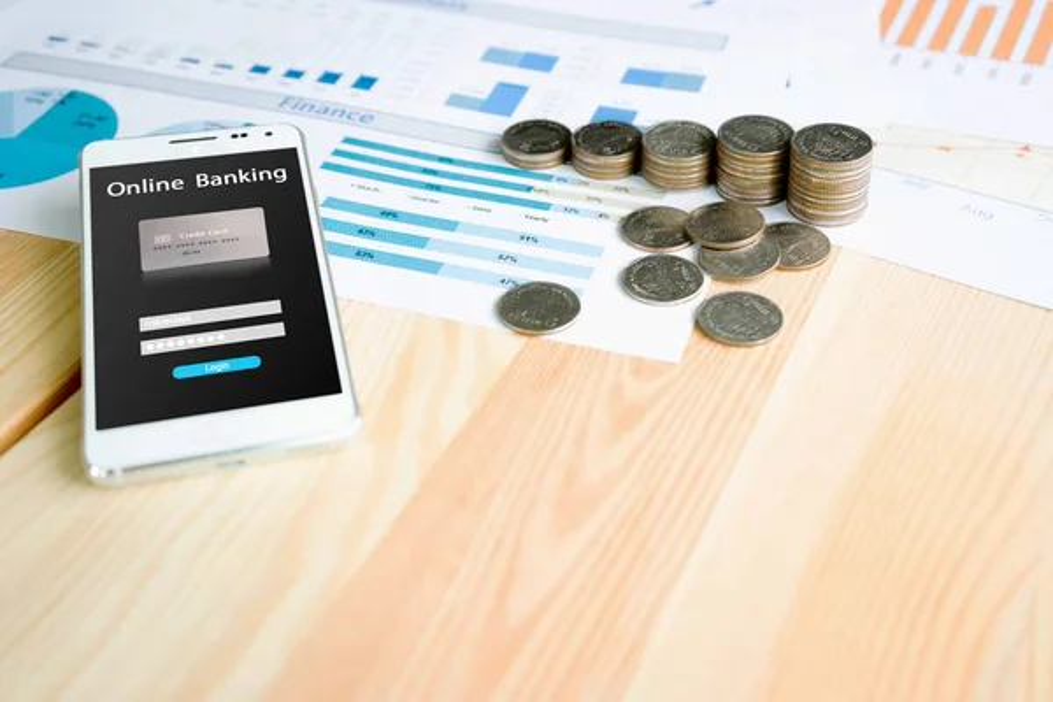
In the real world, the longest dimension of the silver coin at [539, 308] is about 2.5 cm.
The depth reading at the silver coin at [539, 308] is 53.6 cm.
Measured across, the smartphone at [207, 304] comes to 7.2 cm.
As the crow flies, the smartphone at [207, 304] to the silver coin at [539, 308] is 9.9 cm.
